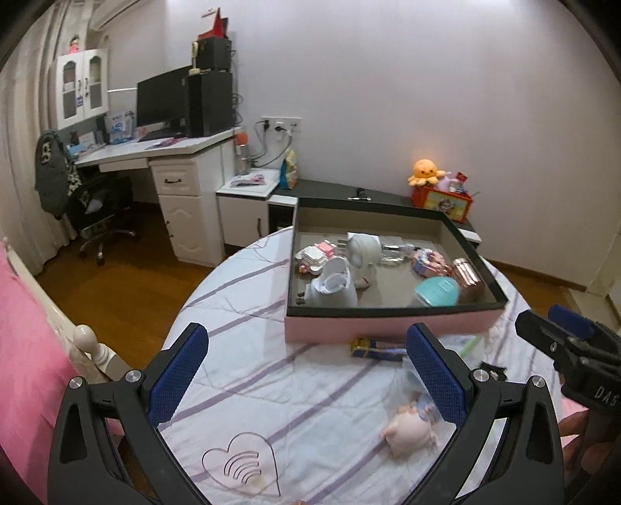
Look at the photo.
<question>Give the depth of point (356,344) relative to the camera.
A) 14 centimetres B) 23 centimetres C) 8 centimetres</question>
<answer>B</answer>
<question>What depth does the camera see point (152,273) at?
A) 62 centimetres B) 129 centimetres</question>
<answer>B</answer>
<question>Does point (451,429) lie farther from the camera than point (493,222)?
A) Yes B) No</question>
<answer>B</answer>
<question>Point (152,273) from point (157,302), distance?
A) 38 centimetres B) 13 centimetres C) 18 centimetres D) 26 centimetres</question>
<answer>D</answer>
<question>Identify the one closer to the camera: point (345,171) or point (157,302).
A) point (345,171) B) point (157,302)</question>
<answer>B</answer>
